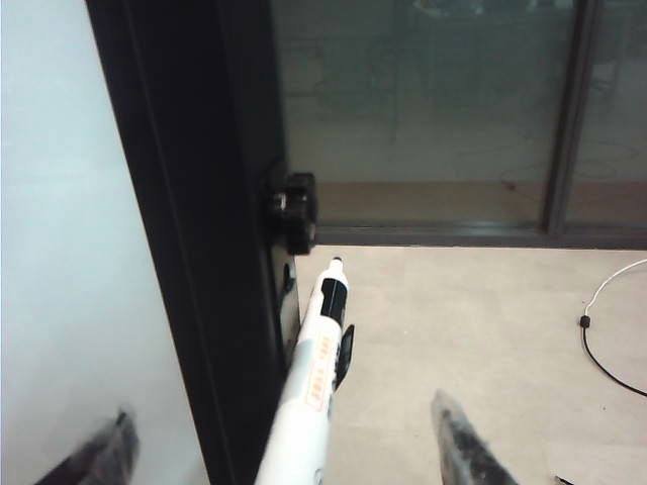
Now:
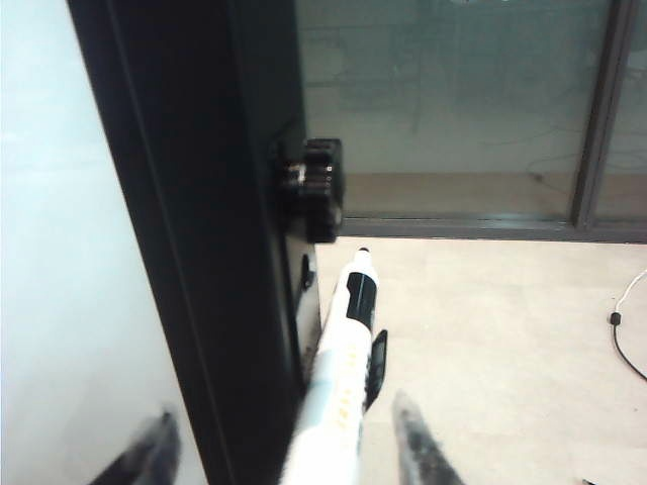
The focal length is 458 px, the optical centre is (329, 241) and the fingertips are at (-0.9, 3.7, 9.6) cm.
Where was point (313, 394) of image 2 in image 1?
[293, 374]
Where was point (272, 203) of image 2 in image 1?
[260, 224]
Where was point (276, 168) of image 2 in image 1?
[264, 197]
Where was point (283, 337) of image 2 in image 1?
[269, 331]
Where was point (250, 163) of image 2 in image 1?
[245, 194]
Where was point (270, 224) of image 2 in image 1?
[259, 240]
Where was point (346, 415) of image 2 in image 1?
[319, 389]
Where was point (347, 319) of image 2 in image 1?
[321, 317]
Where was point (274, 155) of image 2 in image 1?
[262, 187]
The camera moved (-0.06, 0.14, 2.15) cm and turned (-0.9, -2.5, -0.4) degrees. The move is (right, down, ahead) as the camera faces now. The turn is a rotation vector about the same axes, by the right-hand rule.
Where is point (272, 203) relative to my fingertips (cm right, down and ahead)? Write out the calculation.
Match in image 1: (260, 224)
Lens distortion: small
With the camera's turn undone = (260, 224) rotated by (0.9, 2.5, 0.4) degrees = (280, 216)
Disparity in y = 216 - 203 = 13 px
Pixels from centre = 216 - 241 = -25 px
Depth = (focal length * move down - pixels from centre * move ahead) / disparity = (458 * 0.14 - (-25) * 2.15) / 13 = (64.12 - (-53.75)) / 13 = 117.87 / 13 = 9.1 cm
Right of the camera = (x - centre x) * depth / focal length = (272 - 329) * 9.1 / 458 = -1.1 cm
Down from the camera = (y - centre y) * depth / focal length = (203 - 241) * 9.1 / 458 = -0.8 cm
From the fingertips = (right, down, depth) - fingertips = (-1.1, -0.8, 9.1) - (-0.9, 3.7, 9.6) = (-0.2, -4.5, -0.5) cm
Would the fingertips close on that exact spot? no
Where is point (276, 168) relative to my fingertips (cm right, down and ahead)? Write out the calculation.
Match in image 1: (264, 197)
Lens distortion: small
With the camera's turn undone = (264, 197) rotated by (0.9, 2.5, 0.4) degrees = (285, 190)
Disparity in y = 190 - 168 = 22 px
Pixels from centre = 190 - 241 = -51 px
Depth = (focal length * move down - pixels from centre * move ahead) / disparity = (458 * 0.14 - (-51) * 2.15) / 22 = (64.12 - (-109.65)) / 22 = 173.77 / 22 = 7.9 cm
Right of the camera = (x - centre x) * depth / focal length = (276 - 329) * 7.9 / 458 = -0.9 cm
Down from the camera = (y - centre y) * depth / focal length = (168 - 241) * 7.9 / 458 = -1.3 cm
From the fingertips = (right, down, depth) - fingertips = (-0.9, -1.3, 7.9) - (-0.9, 3.7, 9.6) = (0.0, -5.0, -1.7) cm
Would the fingertips close on that exact spot? no
